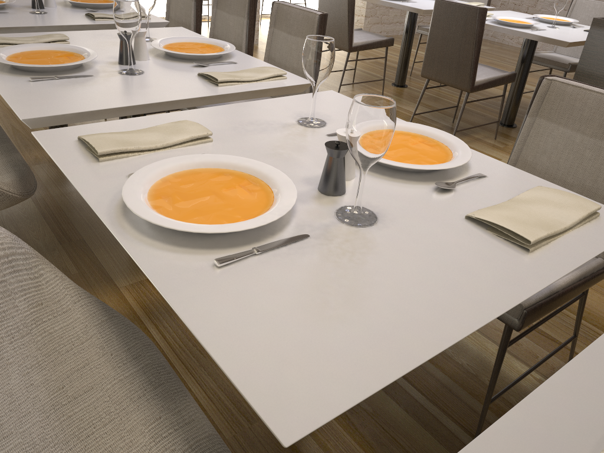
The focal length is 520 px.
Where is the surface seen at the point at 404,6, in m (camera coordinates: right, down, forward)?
(0.79, -1.53, 4.03)

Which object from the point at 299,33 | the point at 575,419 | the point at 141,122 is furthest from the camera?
the point at 299,33

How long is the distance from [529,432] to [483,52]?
6813 mm

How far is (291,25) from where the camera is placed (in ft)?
8.01

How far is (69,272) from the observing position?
1987mm

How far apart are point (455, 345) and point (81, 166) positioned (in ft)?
4.46

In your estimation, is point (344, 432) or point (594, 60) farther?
point (594, 60)

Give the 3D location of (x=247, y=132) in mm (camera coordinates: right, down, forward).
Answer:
(-140, -185, 1342)

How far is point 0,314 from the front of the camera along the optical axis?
1.01 meters

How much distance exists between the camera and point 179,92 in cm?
159

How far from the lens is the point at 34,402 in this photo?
2.96 ft

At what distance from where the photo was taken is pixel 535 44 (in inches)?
148

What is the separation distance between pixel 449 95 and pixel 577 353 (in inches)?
128

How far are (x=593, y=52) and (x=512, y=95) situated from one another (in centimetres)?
155

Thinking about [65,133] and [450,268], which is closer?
[450,268]

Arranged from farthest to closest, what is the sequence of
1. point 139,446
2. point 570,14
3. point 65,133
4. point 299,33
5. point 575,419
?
1. point 570,14
2. point 299,33
3. point 65,133
4. point 139,446
5. point 575,419

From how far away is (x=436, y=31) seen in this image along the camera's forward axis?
11.0ft

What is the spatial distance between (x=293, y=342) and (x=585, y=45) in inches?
94.3

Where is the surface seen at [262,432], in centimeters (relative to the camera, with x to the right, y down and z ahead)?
(-11, 63, 144)

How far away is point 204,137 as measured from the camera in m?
1.27

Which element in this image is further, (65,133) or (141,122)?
(141,122)

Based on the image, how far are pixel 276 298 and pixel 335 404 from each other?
200 millimetres

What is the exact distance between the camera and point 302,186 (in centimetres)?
110
